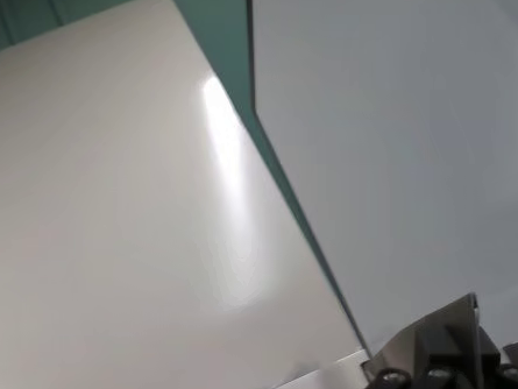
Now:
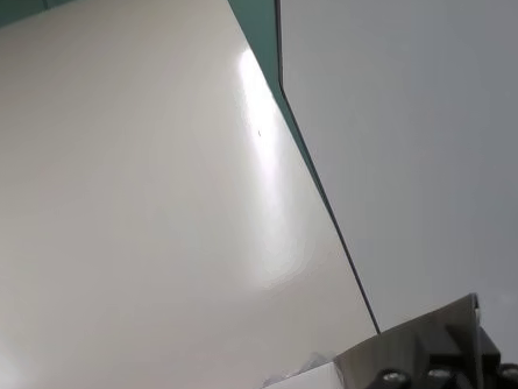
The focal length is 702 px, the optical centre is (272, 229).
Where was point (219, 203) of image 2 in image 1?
[195, 225]
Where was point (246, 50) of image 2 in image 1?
[211, 77]
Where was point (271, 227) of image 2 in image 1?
[247, 246]
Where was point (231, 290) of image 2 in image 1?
[211, 309]
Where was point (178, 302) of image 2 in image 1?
[160, 323]
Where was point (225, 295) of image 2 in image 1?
[206, 314]
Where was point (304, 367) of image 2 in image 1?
[287, 378]
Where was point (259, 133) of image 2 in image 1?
[229, 156]
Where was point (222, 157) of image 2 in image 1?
[195, 181]
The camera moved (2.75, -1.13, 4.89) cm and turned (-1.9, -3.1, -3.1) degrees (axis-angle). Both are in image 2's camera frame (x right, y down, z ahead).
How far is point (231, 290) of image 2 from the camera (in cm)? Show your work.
In image 1: (211, 309)
Lens distortion: small
Corrected for the turn = (211, 309) rotated by (1.9, 3.1, 3.1) degrees = (246, 283)
Parallax in x = 246 - 231 = 15 px
Pixels from centre = 246 - 272 = -26 px
Depth = (focal length * move right - pixels from centre * move ahead) / parallax = (702 * 2.75 - (-26) * 4.89) / 15 = (1930.5 - (-127.14)) / 15 = 2057.64 / 15 = 137.2 cm
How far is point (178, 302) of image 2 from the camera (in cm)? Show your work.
In image 1: (160, 323)
Lens distortion: small
Corrected for the turn = (160, 323) rotated by (1.9, 3.1, 3.1) degrees = (195, 294)
Parallax in x = 195 - 178 = 17 px
Pixels from centre = 195 - 272 = -77 px
Depth = (focal length * move right - pixels from centre * move ahead) / parallax = (702 * 2.75 - (-77) * 4.89) / 17 = (1930.5 - (-376.53)) / 17 = 2307.03 / 17 = 135.7 cm
